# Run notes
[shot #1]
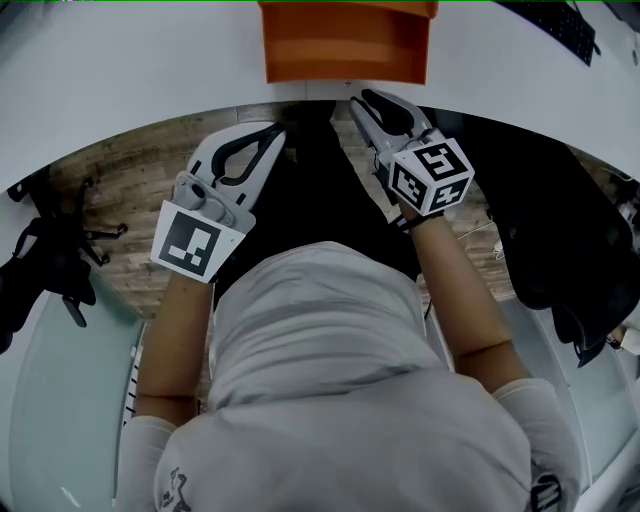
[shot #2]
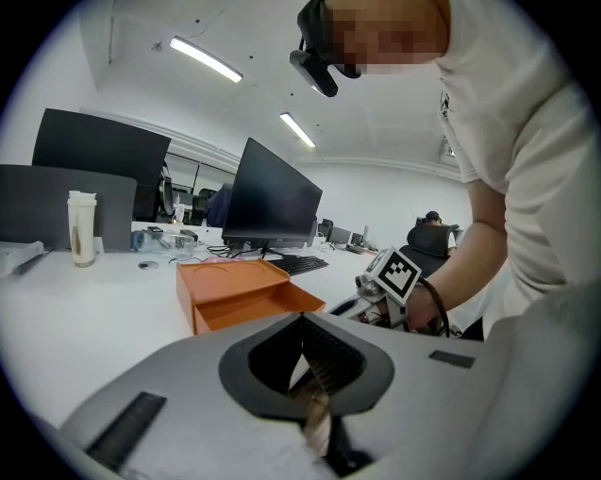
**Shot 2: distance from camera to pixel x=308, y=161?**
3.95 m

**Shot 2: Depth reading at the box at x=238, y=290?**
0.27 m

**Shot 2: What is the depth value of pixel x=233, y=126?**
2.68 m

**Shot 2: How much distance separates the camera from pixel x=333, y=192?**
3.67 m

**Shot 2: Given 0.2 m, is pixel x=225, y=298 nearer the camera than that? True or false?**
false

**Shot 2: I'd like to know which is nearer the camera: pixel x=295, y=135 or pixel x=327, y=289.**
pixel x=327, y=289

